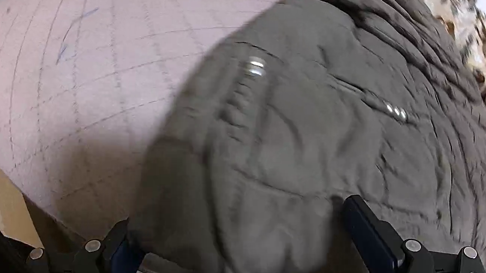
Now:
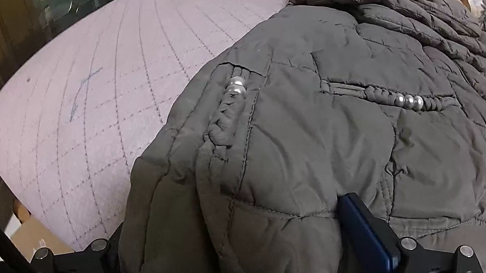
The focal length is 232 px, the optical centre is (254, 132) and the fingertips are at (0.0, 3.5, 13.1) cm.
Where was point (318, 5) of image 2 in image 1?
[323, 1]
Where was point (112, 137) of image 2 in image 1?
[108, 88]
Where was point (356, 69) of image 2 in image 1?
[356, 72]
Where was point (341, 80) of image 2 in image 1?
[344, 79]
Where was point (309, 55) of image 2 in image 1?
[318, 49]
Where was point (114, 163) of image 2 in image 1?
[110, 118]
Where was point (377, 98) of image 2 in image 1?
[371, 103]
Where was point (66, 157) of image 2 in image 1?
[50, 103]
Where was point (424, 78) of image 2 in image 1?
[407, 94]
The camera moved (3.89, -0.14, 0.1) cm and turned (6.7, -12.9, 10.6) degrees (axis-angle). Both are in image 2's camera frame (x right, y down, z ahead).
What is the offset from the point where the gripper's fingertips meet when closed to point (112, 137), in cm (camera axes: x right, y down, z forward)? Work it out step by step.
Same point in image 1: (108, 88)
Lens distortion: noticeable, but triangulation still works here
Without the rotation = (108, 88) rotated by (-6.7, 12.9, -10.6) degrees = (171, 139)
Shift in x = 171 − 112 = 59 px
Pixels from centre = 171 − 254 = -83 px
Depth = (focal length × move right − pixels from centre × move ahead) / shift = (232 × 3.89 − (-83) × 0.1) / 59 = (902.48 − (-8.3)) / 59 = 910.78 / 59 = 15.4 cm
Right of the camera ≈ -10.9 cm
Down from the camera ≈ 0.4 cm
Offset = (right, down, depth) − fingertips = (-10.9, 0.4, 15.4) − (0.0, 3.5, 13.1) = (-10.9, -3.1, 2.3) cm
If I closed now, would that point be between the fingertips? no
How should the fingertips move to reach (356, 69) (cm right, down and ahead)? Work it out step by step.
Same point in image 1: (356, 72)
Lens distortion: noticeable, but triangulation still works here
Without the rotation = (356, 72) rotated by (-6.7, 12.9, -10.6) degrees = (409, 70)
Shift in x = 409 − 356 = 53 px
Pixels from centre = 409 − 254 = 155 px
Depth = (focal length × move right − pixels from centre × move ahead) / shift = (232 × 3.89 − 155 × 0.1) / 53 = (902.48 − 15.5) / 53 = 886.98 / 53 = 16.7 cm
Right of the camera ≈ 8.1 cm
Down from the camera ≈ -5.0 cm
Offset = (right, down, depth) − fingertips = (8.1, -5.0, 16.7) − (0.0, 3.5, 13.1) = (8.1, -8.5, 3.6) cm
If I closed now, would that point be between the fingertips? no
